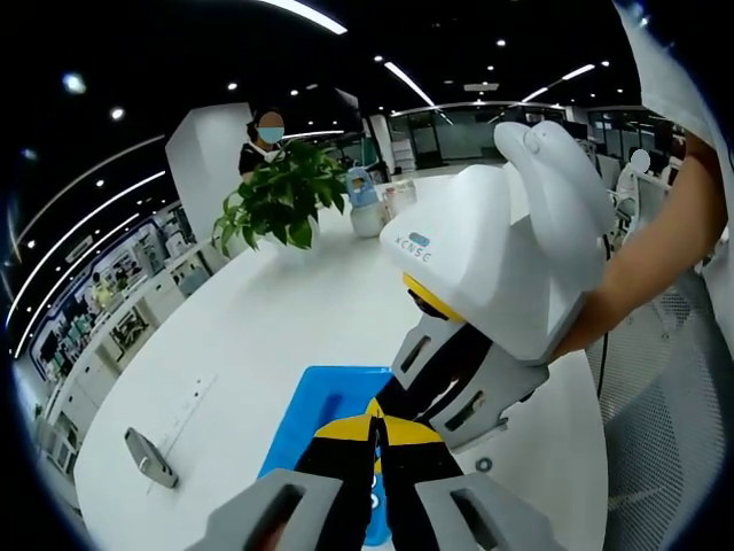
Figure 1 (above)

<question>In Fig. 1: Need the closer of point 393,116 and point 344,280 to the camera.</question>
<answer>point 344,280</answer>
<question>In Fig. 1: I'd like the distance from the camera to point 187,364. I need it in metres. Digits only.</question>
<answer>0.396</answer>
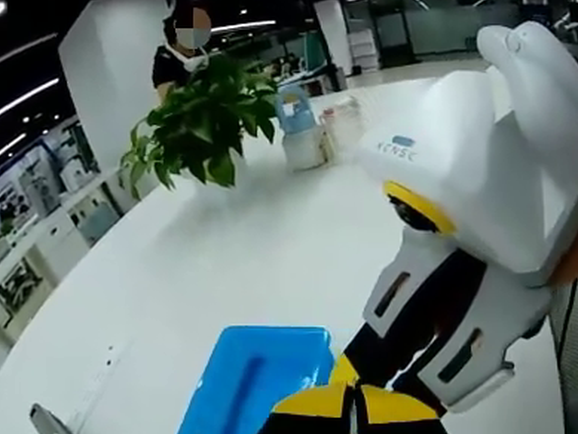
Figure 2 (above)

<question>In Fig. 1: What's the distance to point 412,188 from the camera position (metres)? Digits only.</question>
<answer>0.586</answer>
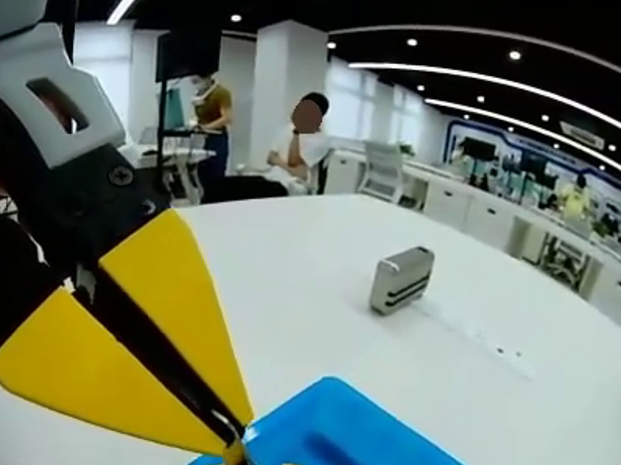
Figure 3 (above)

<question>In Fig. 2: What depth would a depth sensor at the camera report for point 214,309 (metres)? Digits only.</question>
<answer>0.431</answer>
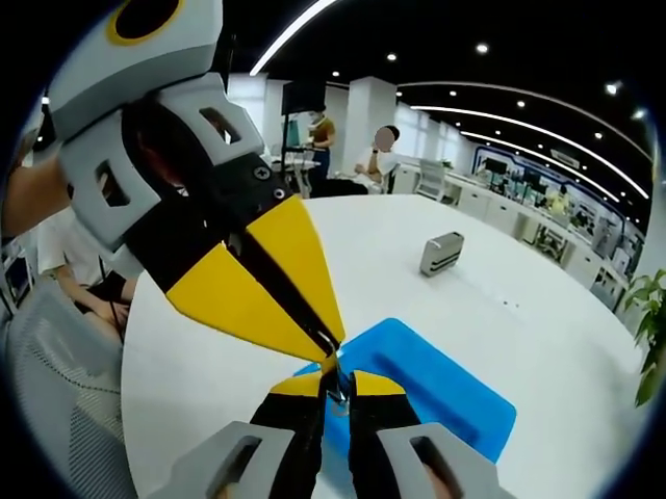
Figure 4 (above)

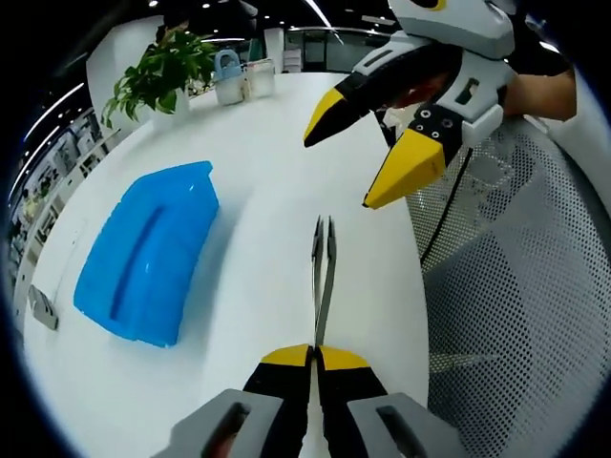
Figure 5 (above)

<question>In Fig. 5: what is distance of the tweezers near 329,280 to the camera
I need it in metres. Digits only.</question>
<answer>0.154</answer>
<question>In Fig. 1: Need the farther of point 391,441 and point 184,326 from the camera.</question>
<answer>point 184,326</answer>
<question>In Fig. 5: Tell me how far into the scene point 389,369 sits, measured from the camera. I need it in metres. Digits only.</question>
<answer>0.113</answer>
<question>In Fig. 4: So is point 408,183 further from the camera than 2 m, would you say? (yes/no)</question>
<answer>yes</answer>
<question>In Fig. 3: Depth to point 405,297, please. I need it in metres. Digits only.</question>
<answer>0.416</answer>
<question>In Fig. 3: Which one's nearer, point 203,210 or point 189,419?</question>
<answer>point 189,419</answer>
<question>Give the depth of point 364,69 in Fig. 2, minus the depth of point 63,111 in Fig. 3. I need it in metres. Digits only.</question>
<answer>5.021</answer>
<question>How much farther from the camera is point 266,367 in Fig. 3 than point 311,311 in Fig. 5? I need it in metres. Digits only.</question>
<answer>0.135</answer>
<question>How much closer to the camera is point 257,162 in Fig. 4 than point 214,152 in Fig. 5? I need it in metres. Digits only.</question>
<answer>0.217</answer>
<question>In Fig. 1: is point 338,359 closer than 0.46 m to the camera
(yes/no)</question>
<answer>yes</answer>
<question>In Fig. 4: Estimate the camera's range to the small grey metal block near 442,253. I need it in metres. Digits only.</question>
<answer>0.366</answer>
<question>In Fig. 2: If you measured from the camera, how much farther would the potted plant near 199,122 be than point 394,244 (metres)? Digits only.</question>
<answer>0.141</answer>
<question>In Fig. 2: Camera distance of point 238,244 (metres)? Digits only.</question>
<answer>0.559</answer>
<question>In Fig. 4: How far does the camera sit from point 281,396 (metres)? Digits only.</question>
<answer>0.073</answer>
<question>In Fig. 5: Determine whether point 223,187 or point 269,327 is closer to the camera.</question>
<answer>point 269,327</answer>
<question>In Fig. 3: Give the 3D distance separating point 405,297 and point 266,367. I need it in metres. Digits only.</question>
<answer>0.220</answer>
